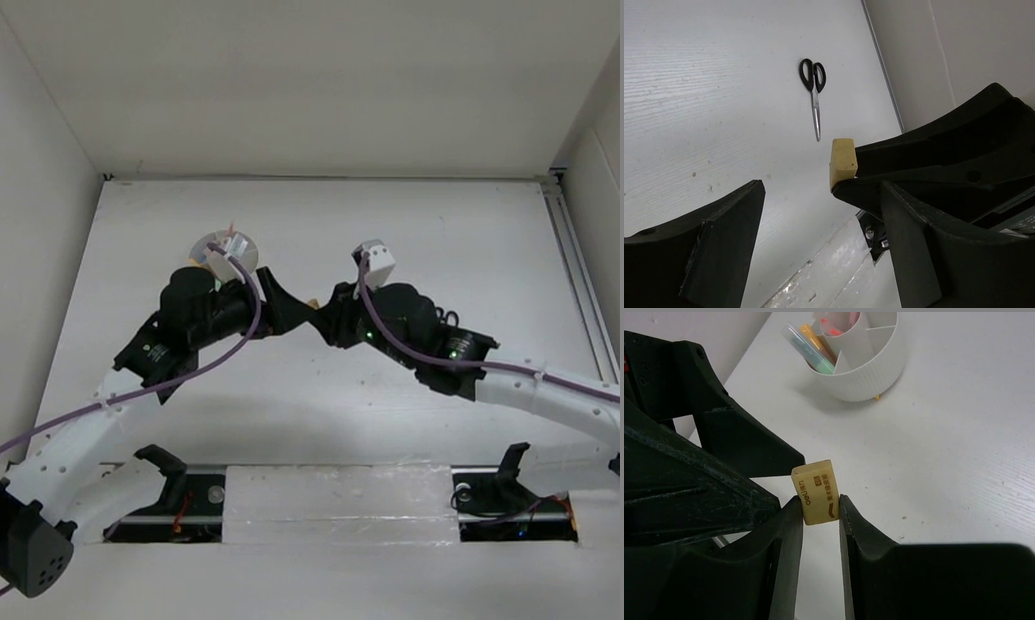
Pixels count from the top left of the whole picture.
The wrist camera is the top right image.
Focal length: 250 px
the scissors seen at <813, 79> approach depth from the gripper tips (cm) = 34.1
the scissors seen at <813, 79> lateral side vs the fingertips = left
